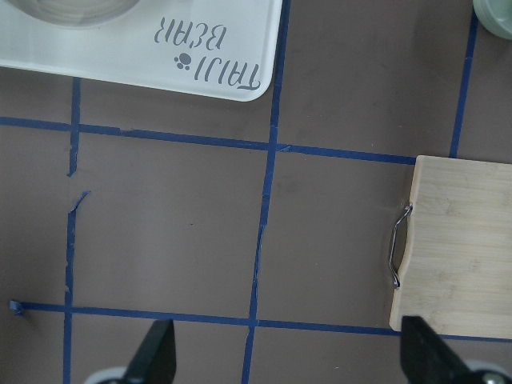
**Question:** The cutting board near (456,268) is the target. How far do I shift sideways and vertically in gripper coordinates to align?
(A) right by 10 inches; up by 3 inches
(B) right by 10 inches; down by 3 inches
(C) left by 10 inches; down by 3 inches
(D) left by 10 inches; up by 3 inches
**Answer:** (B)

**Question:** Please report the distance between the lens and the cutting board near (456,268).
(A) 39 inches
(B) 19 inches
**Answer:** (B)

